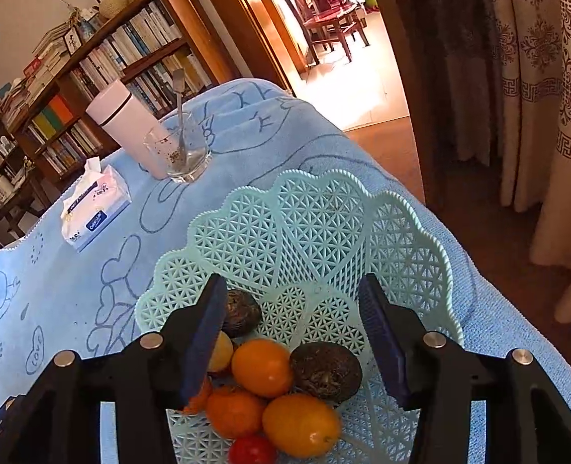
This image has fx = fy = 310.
From this vantage point, how far off is the spot at (522, 67)? Tell me briefly.

I'd estimate 18.8 inches.

Determine the distance from the spot at (266, 3) to the spot at (267, 168). Tell me briefly.

The distance is about 84.9 inches.

What depth does the camera see the spot at (402, 49) at? Tell me briefly.

Estimated at 20.8 inches.

